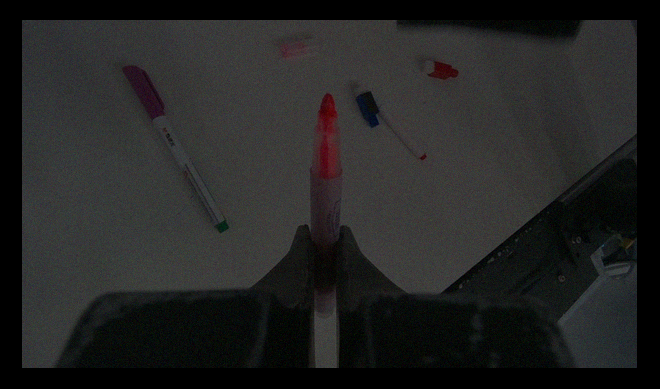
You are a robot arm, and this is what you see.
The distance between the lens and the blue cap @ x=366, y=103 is 11.7 inches.
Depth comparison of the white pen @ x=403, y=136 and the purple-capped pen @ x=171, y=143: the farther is the white pen.
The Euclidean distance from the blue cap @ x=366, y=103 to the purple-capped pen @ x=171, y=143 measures 6.9 inches.
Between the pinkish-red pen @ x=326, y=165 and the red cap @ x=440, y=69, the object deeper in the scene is the red cap.
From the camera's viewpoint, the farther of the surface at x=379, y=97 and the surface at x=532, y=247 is the surface at x=532, y=247.
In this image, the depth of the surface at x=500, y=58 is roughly 15.2 inches.
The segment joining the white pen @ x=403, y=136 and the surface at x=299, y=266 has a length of 9.9 inches.
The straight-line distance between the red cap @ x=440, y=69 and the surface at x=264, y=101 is 7.6 inches.
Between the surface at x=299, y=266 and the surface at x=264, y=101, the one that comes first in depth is the surface at x=299, y=266.
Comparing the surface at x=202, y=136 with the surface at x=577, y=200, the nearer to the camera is the surface at x=202, y=136.
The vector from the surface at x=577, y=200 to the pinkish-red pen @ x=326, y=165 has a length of 17.9 inches.
